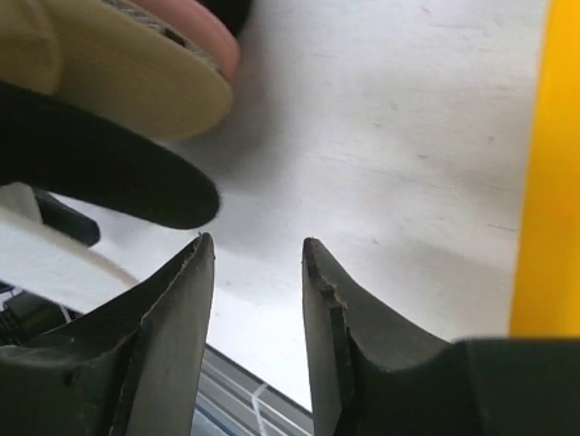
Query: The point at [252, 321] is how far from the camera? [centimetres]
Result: 30.9cm.
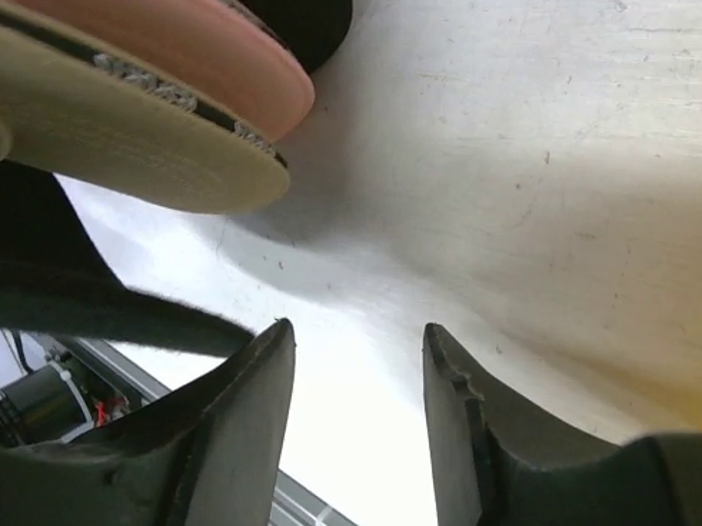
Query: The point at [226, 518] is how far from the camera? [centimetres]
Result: 8.9cm.
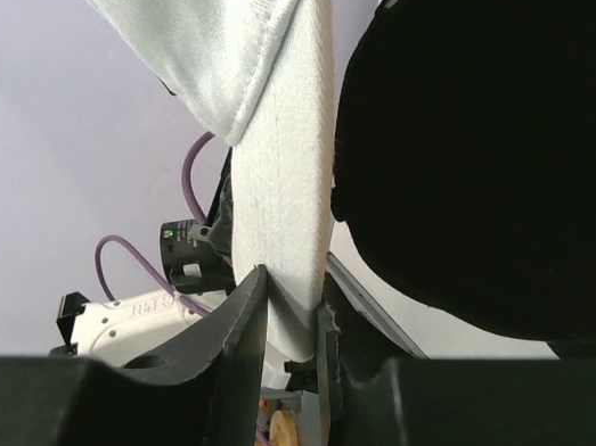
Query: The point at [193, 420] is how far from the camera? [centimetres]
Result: 6.4cm.
